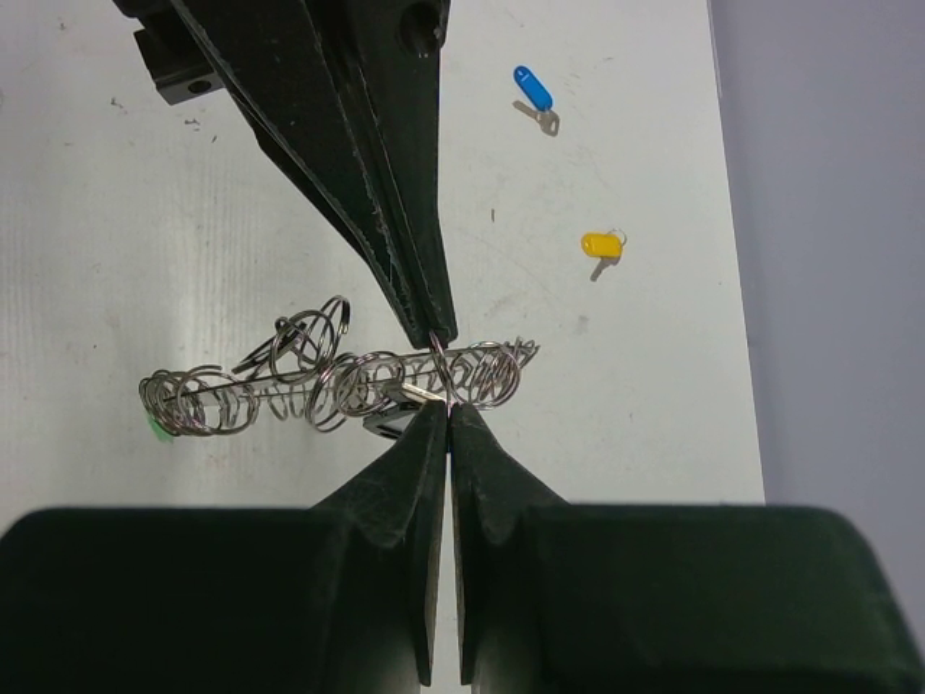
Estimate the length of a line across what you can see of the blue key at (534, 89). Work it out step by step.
True span ≈ 4.9 cm
Opposite edges: (517, 66), (549, 110)
Span in the image = sqrt((549 - 517)^2 + (110 - 66)^2) = 54 px
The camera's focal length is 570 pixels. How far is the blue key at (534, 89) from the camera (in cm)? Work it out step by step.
Depth = focal length * true span / span in the image = 570 * 4.9 / 54 = 51.7 cm
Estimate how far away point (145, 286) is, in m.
0.34
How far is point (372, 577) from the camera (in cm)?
4.5
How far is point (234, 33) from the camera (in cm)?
9.3
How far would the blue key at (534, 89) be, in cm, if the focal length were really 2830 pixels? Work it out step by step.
Depth = focal length * true span / span in the image = 2830 * 4.9 / 54 = 256.8 cm
